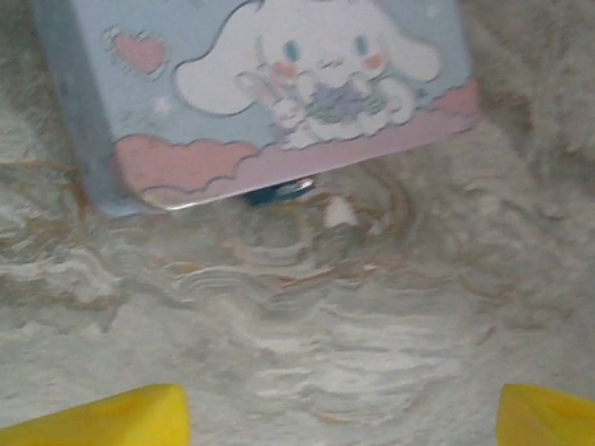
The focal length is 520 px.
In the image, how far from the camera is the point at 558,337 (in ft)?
1.298

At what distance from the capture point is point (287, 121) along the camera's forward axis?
0.190m

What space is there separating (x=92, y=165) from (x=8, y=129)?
5.0cm

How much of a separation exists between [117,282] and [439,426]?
0.218 meters

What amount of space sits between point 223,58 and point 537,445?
0.492 feet

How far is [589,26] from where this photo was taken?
0.451 m

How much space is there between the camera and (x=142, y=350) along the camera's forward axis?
0.761 feet

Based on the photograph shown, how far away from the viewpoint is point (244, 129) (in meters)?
0.180

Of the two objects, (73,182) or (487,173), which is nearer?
(73,182)

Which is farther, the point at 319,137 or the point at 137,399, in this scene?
the point at 319,137

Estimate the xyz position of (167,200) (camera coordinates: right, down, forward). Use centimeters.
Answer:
(-4.0, -0.7, 16.5)

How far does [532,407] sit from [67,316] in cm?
19.2

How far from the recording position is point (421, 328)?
31.9 centimetres

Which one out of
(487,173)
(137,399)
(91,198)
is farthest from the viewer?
(487,173)

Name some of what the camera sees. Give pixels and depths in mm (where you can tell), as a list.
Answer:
- small teal padlock [277,190]
- tin [250,48]: 184 mm

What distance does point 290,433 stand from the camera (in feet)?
0.877

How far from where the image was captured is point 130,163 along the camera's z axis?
16.0 cm

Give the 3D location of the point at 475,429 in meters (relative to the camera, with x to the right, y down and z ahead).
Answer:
(0.120, 0.139, 0.340)
